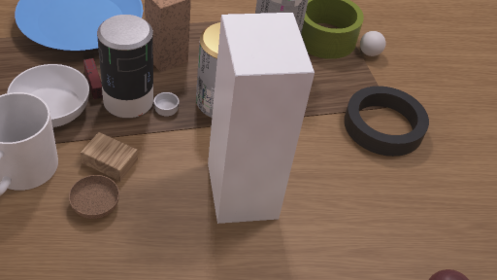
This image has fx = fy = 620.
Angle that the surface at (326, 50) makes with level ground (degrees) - 90°
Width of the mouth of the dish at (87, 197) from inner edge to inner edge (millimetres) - 54 mm
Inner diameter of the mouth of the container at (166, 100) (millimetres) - 29 mm
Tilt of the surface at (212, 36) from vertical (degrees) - 90°
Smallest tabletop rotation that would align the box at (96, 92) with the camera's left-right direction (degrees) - 68°
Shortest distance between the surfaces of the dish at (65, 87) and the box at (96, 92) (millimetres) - 6 mm
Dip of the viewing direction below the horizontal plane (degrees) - 47°
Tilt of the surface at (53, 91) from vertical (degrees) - 90°
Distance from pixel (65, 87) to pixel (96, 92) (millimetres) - 46 mm
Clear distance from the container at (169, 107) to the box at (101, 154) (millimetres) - 79 mm
